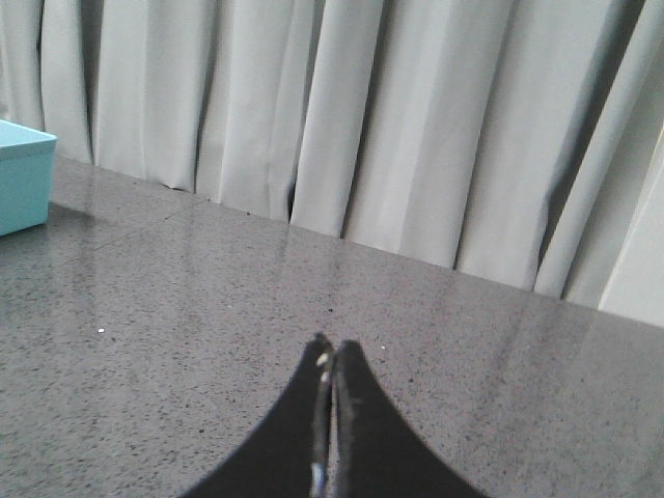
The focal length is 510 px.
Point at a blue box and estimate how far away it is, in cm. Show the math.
Pixel: (26, 149)
Opposite edges: (28, 128), (28, 226)
Size in pixels = 226 - 128 = 98 px
Actual size ~ 11.0 cm
Distance = focal length * actual size / size in pixels = 510 * 11.0 / 98 = 57.2 cm
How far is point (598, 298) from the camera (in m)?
0.669
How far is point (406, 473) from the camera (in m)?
0.065
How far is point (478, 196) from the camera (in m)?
0.679
